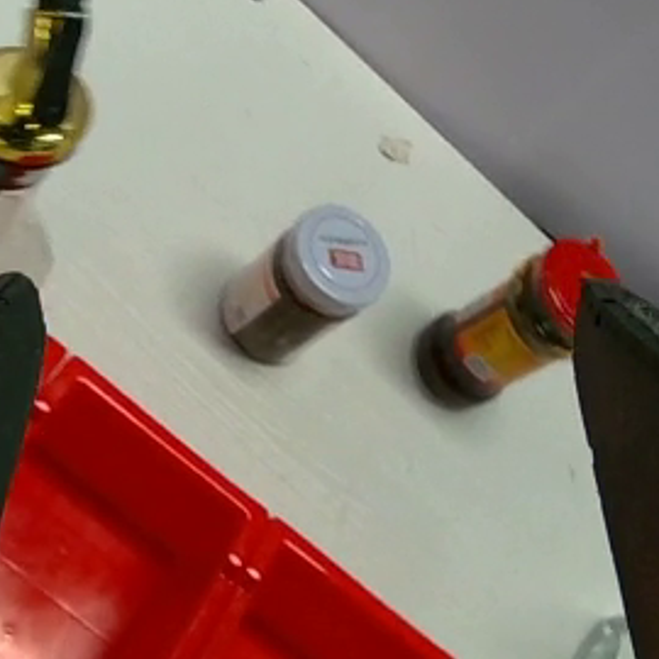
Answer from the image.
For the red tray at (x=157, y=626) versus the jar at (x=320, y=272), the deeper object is the jar.
